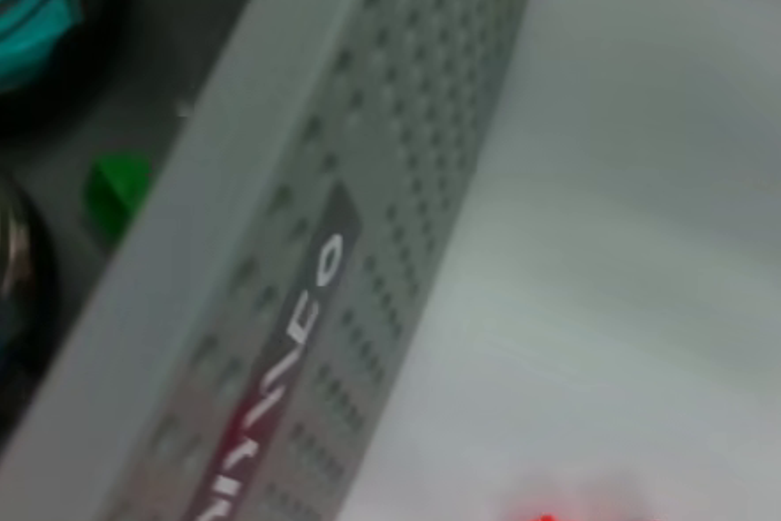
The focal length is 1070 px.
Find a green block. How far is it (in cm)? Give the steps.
Pixel: (117, 188)
Edge pixels: (97, 225), (132, 156)
Size in the image = sqrt((132 - 97)**2 + (225 - 156)**2) = 77 px
Physical size ~ 1.9 cm
Depth = focal length * physical size / size in the image = 1070 * 1.9 / 77 = 26.4 cm
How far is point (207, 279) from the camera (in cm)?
10.1
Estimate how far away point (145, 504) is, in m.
0.12
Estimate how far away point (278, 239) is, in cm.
13.2
